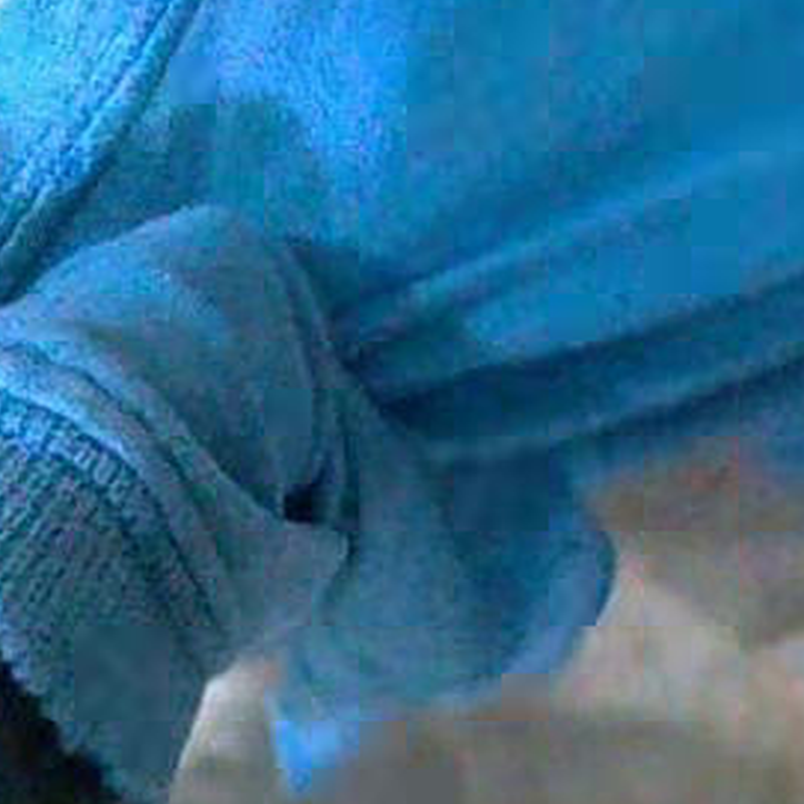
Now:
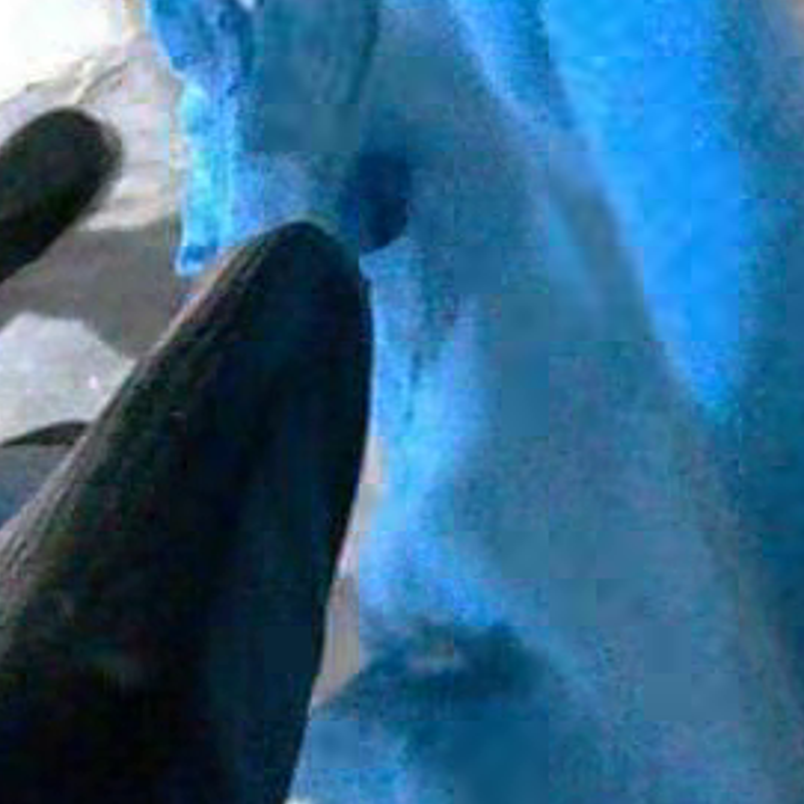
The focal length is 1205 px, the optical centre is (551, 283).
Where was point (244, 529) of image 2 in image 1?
on the gripper
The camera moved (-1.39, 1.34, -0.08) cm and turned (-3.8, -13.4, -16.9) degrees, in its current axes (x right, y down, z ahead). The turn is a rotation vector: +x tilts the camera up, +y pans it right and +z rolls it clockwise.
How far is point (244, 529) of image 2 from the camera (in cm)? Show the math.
Match in image 1: it moves with the camera, so can't triangulate
Estimated depth ≈ 6.8 cm
